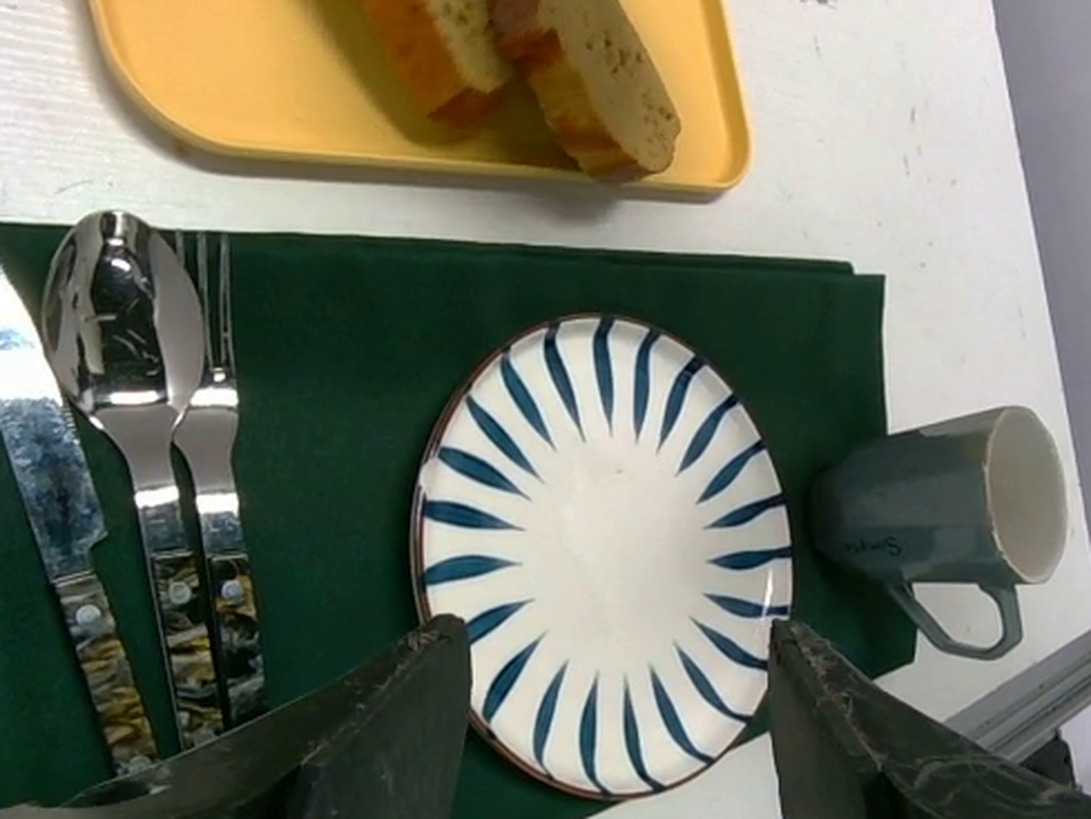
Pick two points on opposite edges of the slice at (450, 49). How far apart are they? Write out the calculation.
Actual size ≈ 3.9 cm
Edges: (398, 68), (494, 34)
Size in pixels = √((494 - 398)² + (68 - 34)²) = 102 px
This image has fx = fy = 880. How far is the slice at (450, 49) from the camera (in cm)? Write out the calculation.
Depth = focal length · actual size / size in pixels = 880 · 3.9 / 102 = 33.6 cm
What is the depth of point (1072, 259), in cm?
75.4
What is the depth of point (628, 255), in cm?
38.5
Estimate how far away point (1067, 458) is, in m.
0.75
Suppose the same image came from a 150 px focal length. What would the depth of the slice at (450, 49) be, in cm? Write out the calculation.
Depth = focal length · actual size / size in pixels = 150 · 3.9 / 102 = 5.7 cm
